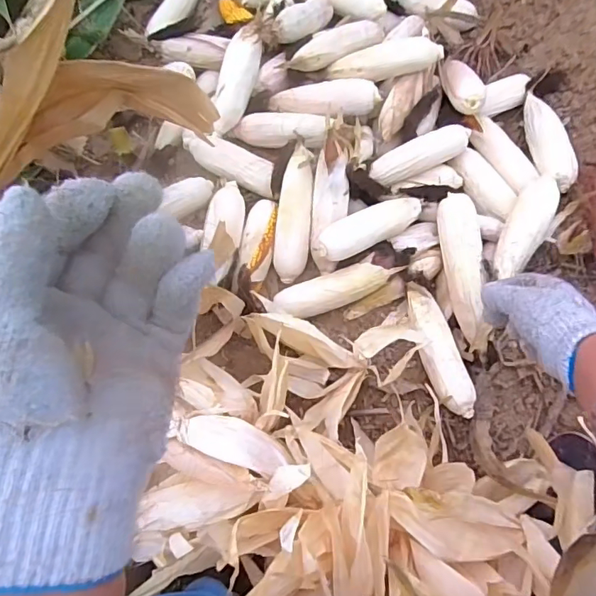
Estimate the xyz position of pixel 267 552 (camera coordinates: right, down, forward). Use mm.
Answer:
(-36, 306, 583)

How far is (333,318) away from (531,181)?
1.282 feet

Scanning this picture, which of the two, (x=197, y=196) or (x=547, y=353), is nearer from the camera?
(x=547, y=353)

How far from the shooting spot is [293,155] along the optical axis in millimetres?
803

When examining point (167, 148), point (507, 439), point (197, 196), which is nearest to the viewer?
point (507, 439)

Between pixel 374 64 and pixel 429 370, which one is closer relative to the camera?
pixel 429 370

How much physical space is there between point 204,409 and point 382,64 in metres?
0.656

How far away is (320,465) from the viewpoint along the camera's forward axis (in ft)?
2.134

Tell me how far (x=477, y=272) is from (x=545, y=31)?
22.09 inches

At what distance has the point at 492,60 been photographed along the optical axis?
0.938 m

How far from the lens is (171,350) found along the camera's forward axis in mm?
243

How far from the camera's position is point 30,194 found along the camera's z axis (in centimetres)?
19.3

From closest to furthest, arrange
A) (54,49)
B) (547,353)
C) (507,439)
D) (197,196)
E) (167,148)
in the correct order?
(547,353) < (54,49) < (507,439) < (197,196) < (167,148)

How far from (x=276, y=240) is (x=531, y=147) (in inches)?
18.57

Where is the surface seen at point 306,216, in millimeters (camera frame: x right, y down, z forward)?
(15, -136, 803)

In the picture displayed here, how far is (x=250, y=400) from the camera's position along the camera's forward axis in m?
0.708

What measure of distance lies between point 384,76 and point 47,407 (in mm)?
854

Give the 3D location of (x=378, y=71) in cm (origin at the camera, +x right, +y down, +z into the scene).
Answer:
(14.3, -40.4, 86.2)

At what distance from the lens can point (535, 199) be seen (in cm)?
76.0

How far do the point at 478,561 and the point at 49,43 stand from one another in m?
0.714

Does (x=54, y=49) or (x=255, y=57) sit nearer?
(x=54, y=49)

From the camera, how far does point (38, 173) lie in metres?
0.877

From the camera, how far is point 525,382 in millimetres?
740
